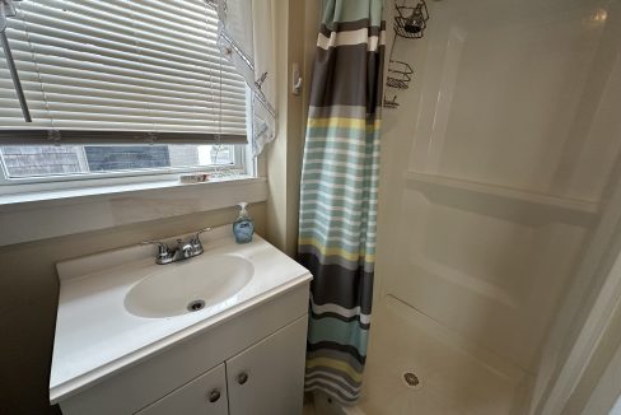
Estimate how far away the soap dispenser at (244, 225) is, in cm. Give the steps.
Endpoints: (241, 202), (243, 243)
Actual size ≈ 17.0 cm
Apparent size = √((243 − 241)² + (243 − 202)²) = 41 px
Focal length ≈ 250 px
Distance = focal length × actual size ÷ apparent size = 250 × 17.0 ÷ 41 = 103.7 cm
